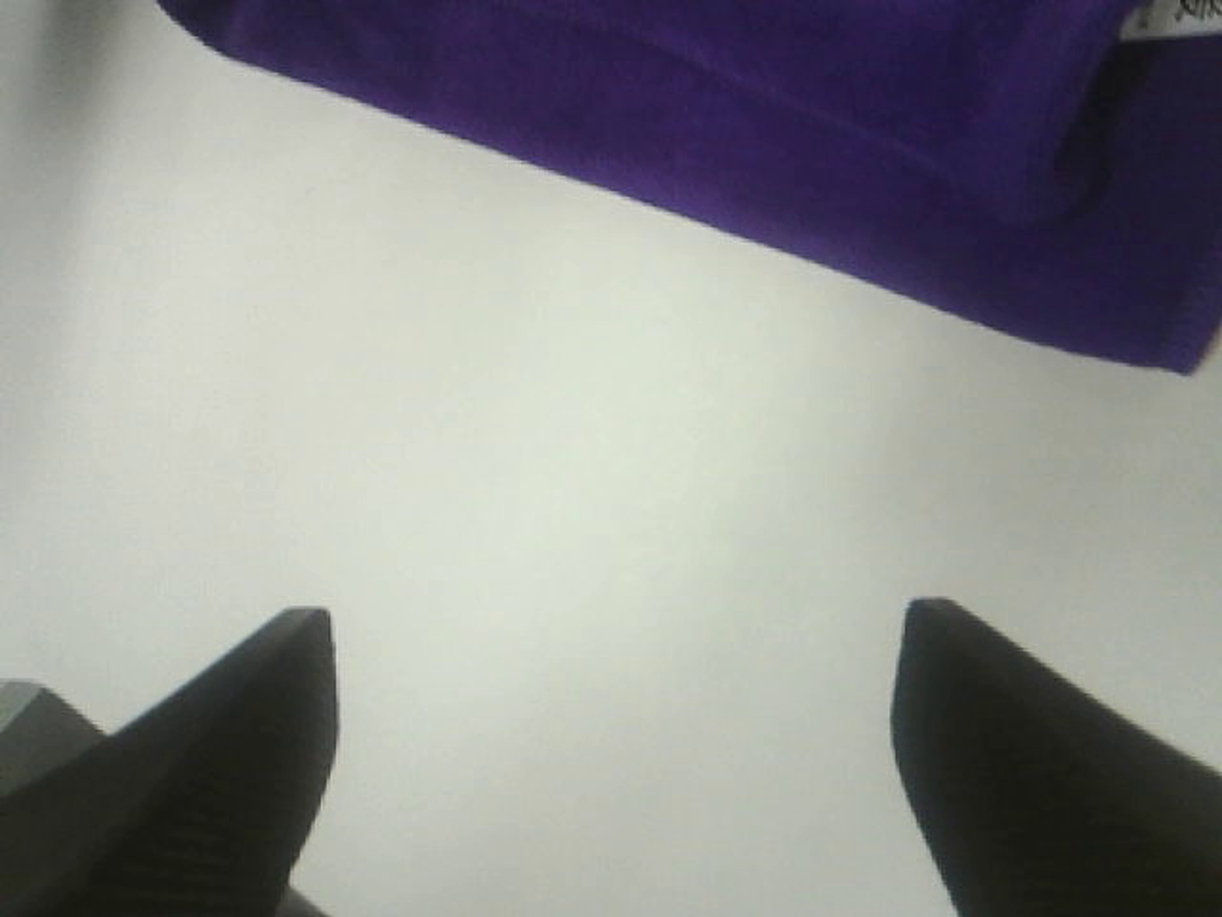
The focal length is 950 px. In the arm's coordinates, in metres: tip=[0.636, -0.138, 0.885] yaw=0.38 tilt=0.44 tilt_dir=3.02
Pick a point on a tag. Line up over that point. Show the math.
Tag: at (1152, 27)
Where the gripper would land: (803, 467)
Gap right in the image ≈ 0.068 m
Gap up in the image ≈ 0.100 m
Image right, in the arm's axes = (cos(yaw), sin(yaw)) = (cos(0.38), sin(0.38)) = (0.929, 0.371)
Image up, in the arm's axes = (-sin(yaw), cos(yaw)) = (-0.371, 0.929)
Move = gap right * image right + gap up * image up = 0.068 * (0.929, 0.371) + 0.100 * (-0.371, 0.929) = (0.026, 0.118) m
Goal = tip + move = (0.636, -0.138) + (0.026, 0.118) = (0.662, -0.020) m
Distance to move = sqrt(0.026^2 + 0.118^2) = 0.121 m
Already lined up (within 0.02 m)? 0.121 >= 0.02, so no
